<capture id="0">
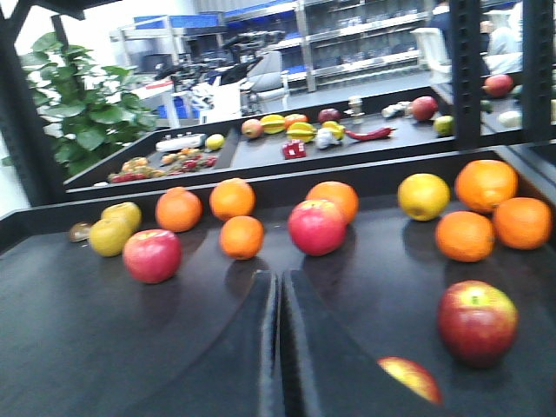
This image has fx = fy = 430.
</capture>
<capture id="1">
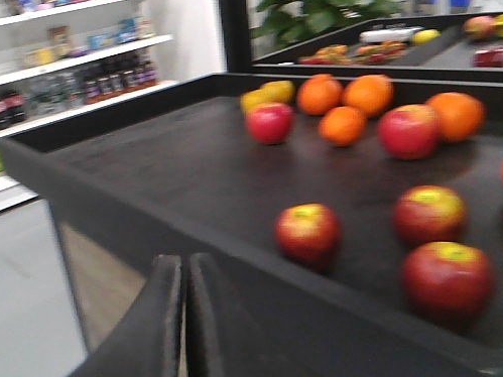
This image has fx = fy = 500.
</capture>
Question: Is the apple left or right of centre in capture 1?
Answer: Right

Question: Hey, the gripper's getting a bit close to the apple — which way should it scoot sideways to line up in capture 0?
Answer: Right

